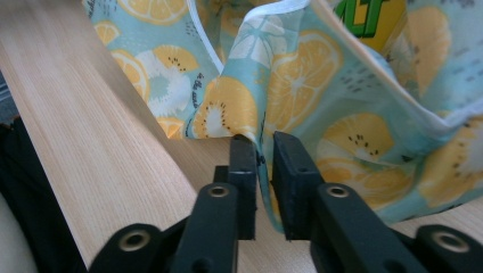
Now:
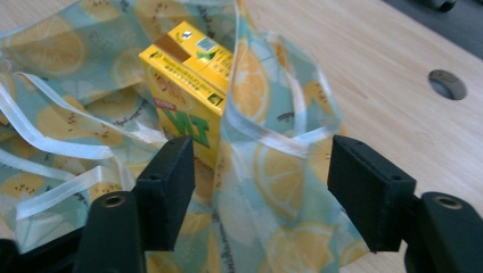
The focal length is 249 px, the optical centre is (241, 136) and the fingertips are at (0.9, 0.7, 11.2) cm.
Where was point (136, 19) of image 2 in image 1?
out of view
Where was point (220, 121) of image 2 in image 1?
out of view
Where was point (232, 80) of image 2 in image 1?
out of view
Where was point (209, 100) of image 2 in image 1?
out of view
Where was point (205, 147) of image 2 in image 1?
[366, 38]
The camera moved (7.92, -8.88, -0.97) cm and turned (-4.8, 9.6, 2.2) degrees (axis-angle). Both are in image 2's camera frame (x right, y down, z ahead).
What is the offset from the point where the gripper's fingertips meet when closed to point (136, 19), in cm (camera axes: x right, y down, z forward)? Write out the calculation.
In image 1: out of view, so can't triangulate
Depth by eye ≈ 17.4 cm
Right of the camera = (x - centre x) · depth / focal length = (136 - 241) · 17.4 / 249 = -7.3 cm
Down from the camera = (y - centre y) · depth / focal length = (19 - 136) · 17.4 / 249 = -8.2 cm
From the fingertips = (right, down, depth) - fingertips = (-7.3, -8.2, 17.4) - (0.9, 0.7, 11.2) = (-8.2, -8.9, 6.2) cm
If I closed now, would that point be between the fingertips? no
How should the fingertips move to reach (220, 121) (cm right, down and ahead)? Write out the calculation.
In image 1: out of view, so can't triangulate
Depth by eye ≈ 13.2 cm
Right of the camera = (x - centre x) · depth / focal length = (220 - 241) · 13.2 / 249 = -1.1 cm
Down from the camera = (y - centre y) · depth / focal length = (121 - 136) · 13.2 / 249 = -0.8 cm
From the fingertips = (right, down, depth) - fingertips = (-1.1, -0.8, 13.2) - (0.9, 0.7, 11.2) = (-2.0, -1.5, 2.0) cm
If I closed now, would that point be between the fingertips? no
